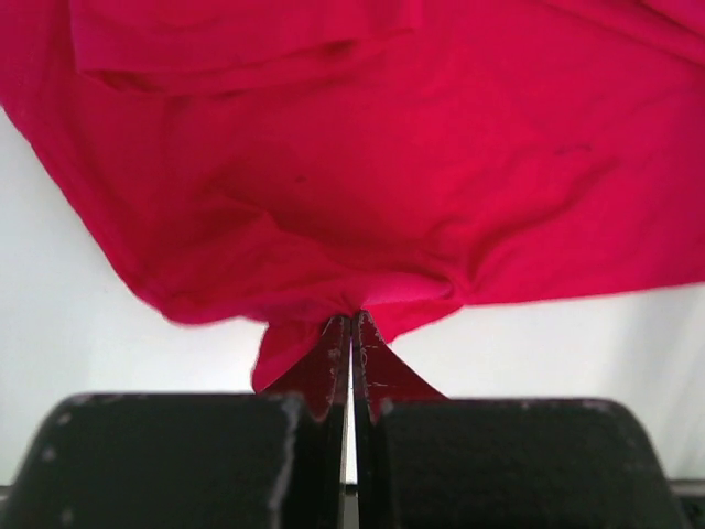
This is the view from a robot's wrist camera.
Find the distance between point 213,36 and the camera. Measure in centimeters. 20 centimeters
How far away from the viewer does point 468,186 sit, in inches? 11 inches
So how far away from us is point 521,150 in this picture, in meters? 0.27 meters
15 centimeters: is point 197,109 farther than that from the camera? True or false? true
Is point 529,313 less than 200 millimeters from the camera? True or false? false
